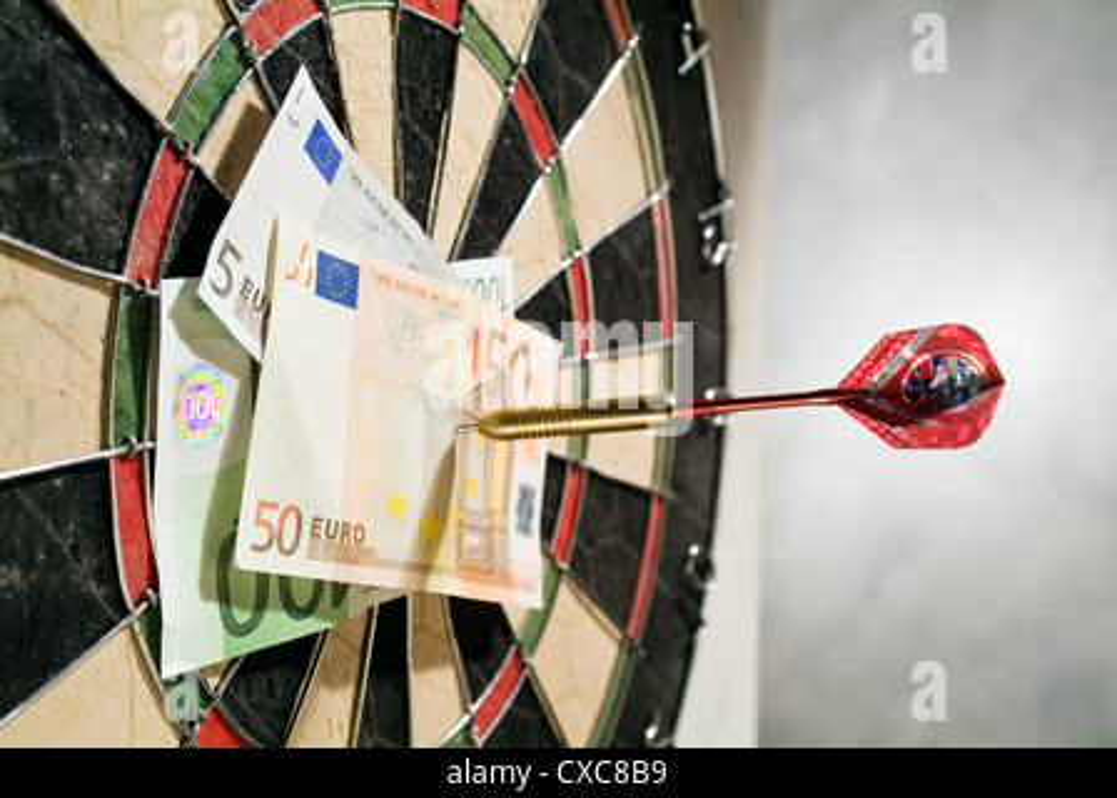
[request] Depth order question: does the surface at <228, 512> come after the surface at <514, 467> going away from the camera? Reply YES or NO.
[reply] NO
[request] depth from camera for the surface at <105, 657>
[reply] 35.9 cm
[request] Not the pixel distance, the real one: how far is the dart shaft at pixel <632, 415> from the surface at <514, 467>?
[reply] 7.4 cm
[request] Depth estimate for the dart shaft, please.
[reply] 39.9 cm
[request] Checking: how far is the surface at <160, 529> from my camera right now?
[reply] 36.9 cm
